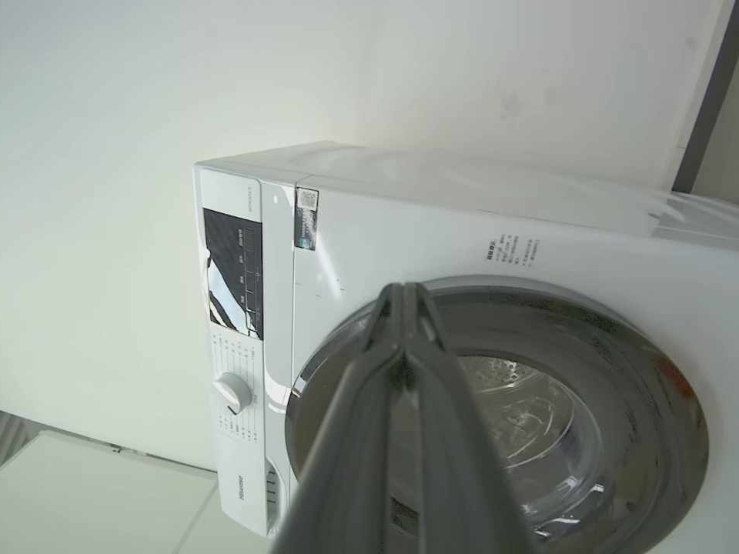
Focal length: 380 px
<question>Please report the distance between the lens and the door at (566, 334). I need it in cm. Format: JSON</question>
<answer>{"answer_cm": 35.8}</answer>
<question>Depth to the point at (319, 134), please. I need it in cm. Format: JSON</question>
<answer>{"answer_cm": 93.3}</answer>
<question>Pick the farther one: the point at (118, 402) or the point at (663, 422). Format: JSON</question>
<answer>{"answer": "point at (118, 402)"}</answer>
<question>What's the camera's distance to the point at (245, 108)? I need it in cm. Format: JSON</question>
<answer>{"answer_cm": 93.6}</answer>
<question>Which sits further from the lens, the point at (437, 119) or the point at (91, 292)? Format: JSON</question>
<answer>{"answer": "point at (91, 292)"}</answer>
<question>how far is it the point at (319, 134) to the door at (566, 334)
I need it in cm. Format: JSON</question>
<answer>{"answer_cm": 76.9}</answer>
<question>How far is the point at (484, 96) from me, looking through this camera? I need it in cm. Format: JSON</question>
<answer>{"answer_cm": 84.5}</answer>
